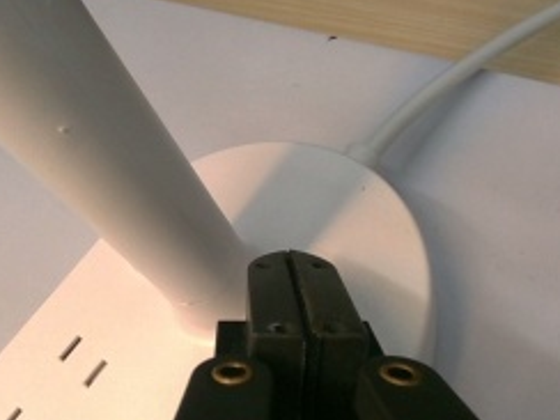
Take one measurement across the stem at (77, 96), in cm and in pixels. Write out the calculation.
Real size: about 2.1 cm
Edge pixels: (19, 159), (116, 55)
Size in pixels = sqrt((116 - 19)^2 + (159 - 55)^2) = 142 px
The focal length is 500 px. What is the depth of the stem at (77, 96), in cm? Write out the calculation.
Depth = focal length * real size / size in pixels = 500 * 2.1 / 142 = 7.4 cm
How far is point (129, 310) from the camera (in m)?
0.14
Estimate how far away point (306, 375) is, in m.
0.07
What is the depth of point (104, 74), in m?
0.07
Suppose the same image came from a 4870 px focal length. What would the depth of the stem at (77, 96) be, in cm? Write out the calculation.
Depth = focal length * real size / size in pixels = 4870 * 2.1 / 142 = 72.0 cm
